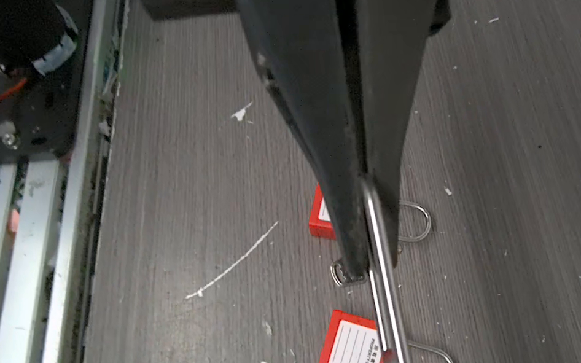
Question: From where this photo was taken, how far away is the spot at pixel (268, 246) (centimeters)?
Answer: Looks like 30.8 cm.

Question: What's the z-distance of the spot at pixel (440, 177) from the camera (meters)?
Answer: Roughly 0.311 m.

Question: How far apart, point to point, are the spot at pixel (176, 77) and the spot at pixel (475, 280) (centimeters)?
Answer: Close to 29.1 cm.

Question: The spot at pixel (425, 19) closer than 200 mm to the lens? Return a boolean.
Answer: true

